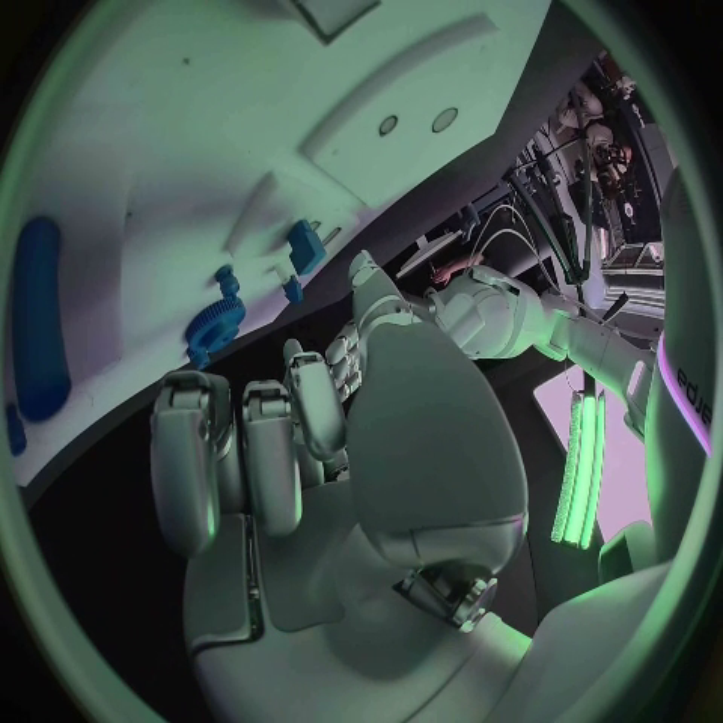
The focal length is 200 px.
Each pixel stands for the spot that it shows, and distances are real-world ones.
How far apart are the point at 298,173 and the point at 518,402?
2603 millimetres

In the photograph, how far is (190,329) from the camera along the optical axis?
138mm

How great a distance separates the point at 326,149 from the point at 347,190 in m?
0.054

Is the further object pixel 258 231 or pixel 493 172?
pixel 493 172

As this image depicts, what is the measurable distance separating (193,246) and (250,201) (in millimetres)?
36

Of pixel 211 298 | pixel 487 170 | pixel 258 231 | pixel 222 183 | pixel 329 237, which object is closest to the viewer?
pixel 222 183

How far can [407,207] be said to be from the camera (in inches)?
9.65

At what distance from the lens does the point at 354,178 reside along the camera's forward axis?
114mm

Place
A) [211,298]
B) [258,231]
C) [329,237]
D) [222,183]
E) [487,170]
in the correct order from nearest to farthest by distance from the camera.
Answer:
[222,183] < [258,231] < [211,298] < [329,237] < [487,170]

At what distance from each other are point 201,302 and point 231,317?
0.032m

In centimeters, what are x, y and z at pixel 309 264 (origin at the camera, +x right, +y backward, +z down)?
(-2.9, -11.9, -4.9)

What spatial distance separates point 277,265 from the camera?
0.171m

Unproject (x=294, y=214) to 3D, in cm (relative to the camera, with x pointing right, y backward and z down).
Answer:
(-3.9, -11.4, -7.6)

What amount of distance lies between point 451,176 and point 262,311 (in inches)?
11.91

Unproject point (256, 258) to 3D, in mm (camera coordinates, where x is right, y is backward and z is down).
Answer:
(-76, -136, -64)

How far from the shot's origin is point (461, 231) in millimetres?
1124

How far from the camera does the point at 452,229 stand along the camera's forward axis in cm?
120.7

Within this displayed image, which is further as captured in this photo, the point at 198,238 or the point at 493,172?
the point at 493,172

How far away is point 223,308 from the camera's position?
0.473 feet

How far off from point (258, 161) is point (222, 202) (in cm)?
2.3

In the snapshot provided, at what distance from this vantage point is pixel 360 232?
0.236 metres

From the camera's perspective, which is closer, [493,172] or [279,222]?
[279,222]

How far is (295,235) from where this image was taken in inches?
4.80
